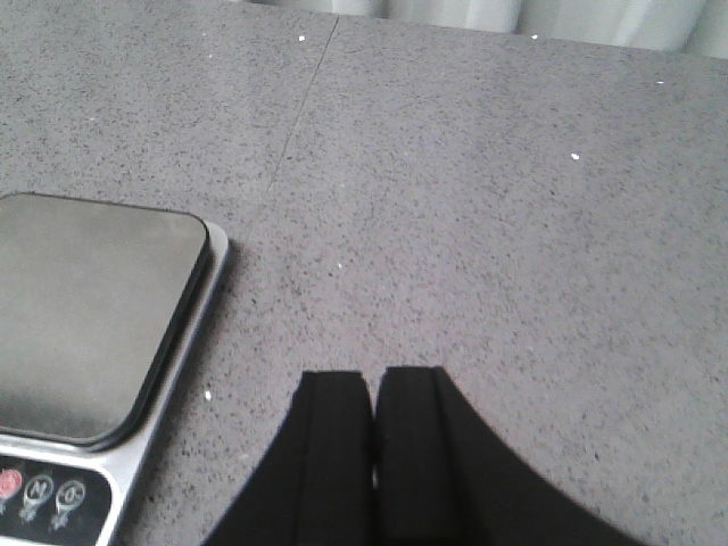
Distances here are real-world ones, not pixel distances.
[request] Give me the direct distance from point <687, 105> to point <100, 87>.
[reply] Around 0.49 metres.
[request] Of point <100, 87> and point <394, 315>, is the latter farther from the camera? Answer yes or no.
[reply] No
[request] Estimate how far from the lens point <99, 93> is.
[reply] 0.46 metres.
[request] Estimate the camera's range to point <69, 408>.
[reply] 0.26 metres from the camera.
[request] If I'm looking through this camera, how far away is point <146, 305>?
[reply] 0.29 metres, roughly.
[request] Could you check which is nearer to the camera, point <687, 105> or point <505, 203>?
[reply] Point <505, 203> sits closer.
